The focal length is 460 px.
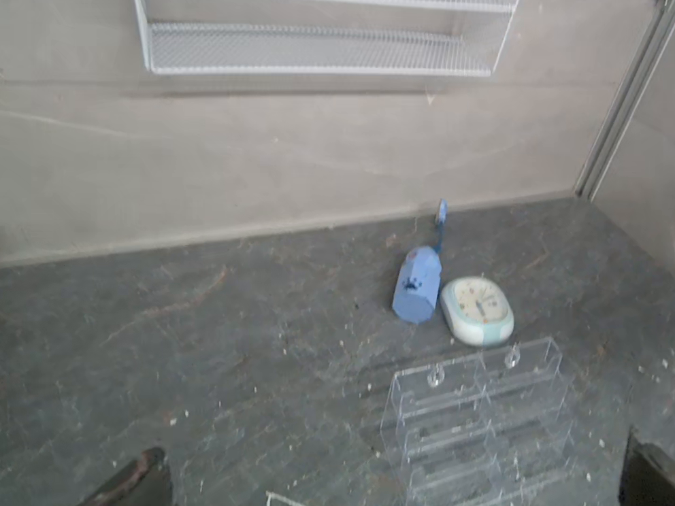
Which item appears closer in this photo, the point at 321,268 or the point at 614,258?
the point at 321,268

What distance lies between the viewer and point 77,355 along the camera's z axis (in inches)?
22.76

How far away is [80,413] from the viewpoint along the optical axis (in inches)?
20.85

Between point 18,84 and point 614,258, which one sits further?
point 614,258

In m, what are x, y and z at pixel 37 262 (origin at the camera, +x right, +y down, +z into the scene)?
(-0.392, 0.009, 0.675)

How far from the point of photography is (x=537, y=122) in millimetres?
819

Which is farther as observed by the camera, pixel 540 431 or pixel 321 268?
pixel 321 268

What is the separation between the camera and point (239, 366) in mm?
579

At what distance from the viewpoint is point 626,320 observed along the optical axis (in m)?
0.68

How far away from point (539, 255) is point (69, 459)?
70.1cm

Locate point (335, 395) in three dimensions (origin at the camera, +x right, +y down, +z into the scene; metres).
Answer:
(0.002, 0.155, 0.559)

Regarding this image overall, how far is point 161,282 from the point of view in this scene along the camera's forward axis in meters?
0.66

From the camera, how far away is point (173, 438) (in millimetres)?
515

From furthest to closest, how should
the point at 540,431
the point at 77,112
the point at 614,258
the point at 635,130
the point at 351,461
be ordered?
the point at 635,130, the point at 614,258, the point at 77,112, the point at 540,431, the point at 351,461

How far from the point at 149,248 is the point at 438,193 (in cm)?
49.6

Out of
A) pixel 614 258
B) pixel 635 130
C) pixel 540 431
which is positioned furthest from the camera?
pixel 635 130

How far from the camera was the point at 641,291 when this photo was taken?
729 millimetres

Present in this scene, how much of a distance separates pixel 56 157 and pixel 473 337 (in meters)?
0.58

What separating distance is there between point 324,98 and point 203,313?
1.071ft

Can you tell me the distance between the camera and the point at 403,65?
1.869 feet

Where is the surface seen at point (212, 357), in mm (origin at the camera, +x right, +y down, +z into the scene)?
(-143, 114, 585)

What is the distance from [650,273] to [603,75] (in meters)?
0.36

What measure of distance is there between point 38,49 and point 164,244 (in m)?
0.28
